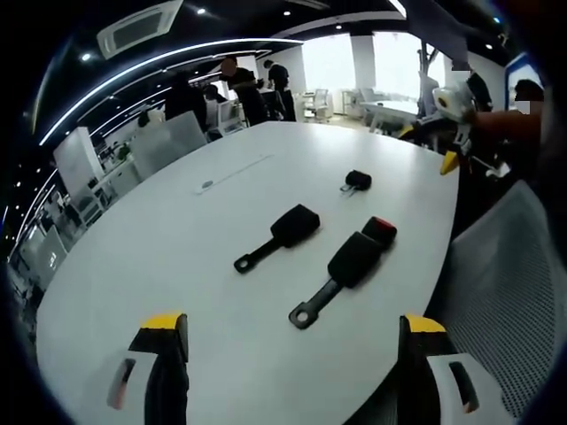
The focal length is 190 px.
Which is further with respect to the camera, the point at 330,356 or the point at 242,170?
the point at 242,170

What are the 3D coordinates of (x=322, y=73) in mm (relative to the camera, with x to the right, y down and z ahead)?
(743, -3580, 3323)

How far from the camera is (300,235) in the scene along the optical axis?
30.2cm

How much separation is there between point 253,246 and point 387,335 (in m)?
0.24

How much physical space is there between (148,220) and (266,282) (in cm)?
41.2

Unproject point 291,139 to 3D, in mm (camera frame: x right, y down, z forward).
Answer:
(5, -333, 676)

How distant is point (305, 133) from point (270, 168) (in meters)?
0.34

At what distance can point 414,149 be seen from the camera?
538mm

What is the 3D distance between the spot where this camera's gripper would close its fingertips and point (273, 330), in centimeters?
11.6

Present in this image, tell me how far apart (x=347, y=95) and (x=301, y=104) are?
3.597 feet

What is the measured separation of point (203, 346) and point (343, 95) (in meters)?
4.70

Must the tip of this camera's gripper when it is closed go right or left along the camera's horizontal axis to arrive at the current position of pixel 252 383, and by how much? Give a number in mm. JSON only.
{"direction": "left", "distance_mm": 47}

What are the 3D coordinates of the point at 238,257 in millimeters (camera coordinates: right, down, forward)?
(-85, 52, 296)

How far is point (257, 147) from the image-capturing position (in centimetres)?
65.9

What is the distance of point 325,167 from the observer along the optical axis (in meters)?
0.47

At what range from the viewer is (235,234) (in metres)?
0.34

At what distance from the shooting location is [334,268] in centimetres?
23.5

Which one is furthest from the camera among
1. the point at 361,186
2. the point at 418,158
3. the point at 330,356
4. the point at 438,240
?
the point at 418,158

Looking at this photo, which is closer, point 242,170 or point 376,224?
point 376,224

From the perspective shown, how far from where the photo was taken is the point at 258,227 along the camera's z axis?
34.1 cm

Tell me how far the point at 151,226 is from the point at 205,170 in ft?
0.91

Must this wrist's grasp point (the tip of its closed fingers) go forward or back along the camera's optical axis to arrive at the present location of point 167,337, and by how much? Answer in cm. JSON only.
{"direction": "back", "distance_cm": 5.2}

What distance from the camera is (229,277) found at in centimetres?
26.8

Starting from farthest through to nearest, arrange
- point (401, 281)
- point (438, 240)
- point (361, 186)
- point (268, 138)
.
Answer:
point (268, 138) > point (361, 186) > point (438, 240) > point (401, 281)

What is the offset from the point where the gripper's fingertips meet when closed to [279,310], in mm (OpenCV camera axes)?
(-18, 51, 108)

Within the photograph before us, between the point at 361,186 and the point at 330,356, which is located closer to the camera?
the point at 330,356

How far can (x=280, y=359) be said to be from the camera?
0.579ft
